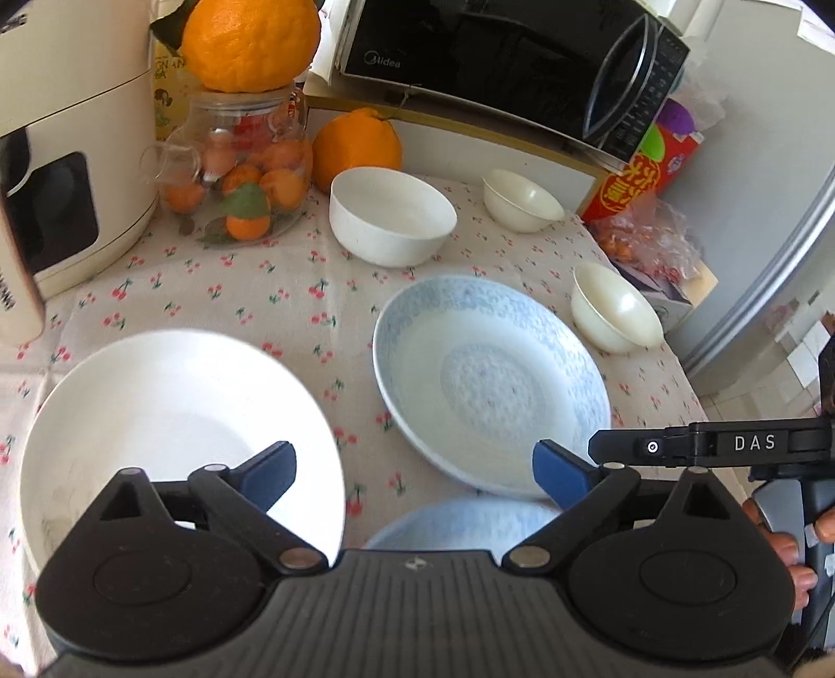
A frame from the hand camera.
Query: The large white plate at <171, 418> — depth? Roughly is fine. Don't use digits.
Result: Eighteen centimetres.
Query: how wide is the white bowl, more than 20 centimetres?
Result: Nope.
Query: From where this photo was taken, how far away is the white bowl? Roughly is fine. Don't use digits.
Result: Thirty-four centimetres.
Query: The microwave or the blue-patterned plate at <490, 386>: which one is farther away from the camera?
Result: The microwave.
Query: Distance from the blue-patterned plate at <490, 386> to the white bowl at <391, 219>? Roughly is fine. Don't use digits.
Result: Eighteen centimetres.
